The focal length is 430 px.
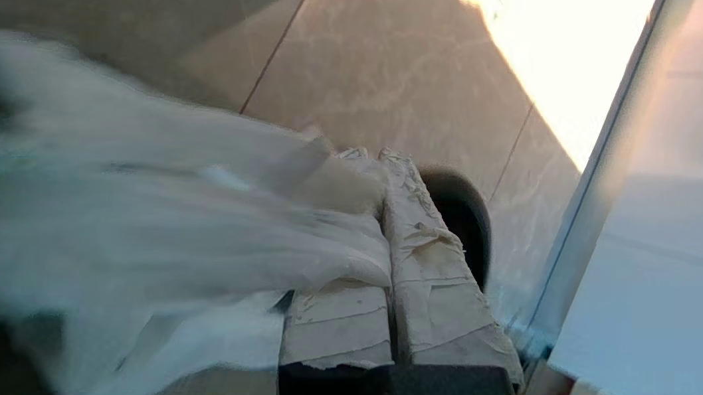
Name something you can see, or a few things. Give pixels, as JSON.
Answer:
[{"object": "trash bag", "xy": [142, 212]}]

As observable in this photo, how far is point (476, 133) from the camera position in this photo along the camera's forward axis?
918 millimetres

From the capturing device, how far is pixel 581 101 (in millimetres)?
1206

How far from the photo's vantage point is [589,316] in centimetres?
110.7

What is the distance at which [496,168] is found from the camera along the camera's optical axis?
0.996 m

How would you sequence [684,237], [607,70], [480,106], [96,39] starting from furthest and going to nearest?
[607,70] → [684,237] → [480,106] → [96,39]

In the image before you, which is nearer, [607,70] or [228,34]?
[228,34]

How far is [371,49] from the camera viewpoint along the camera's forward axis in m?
0.699

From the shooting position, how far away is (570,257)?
1.267m

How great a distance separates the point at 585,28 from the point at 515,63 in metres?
0.346

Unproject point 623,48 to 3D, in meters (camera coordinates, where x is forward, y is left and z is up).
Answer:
(1.321, -0.828, 0.455)

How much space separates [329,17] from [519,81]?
1.792ft

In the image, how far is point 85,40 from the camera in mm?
447

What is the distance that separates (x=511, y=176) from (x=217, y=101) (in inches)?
29.26

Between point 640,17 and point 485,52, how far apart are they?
0.837m

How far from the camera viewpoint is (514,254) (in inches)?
44.10

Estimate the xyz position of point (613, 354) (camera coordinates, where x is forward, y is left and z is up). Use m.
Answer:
(1.042, -0.619, -0.372)

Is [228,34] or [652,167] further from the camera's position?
[652,167]
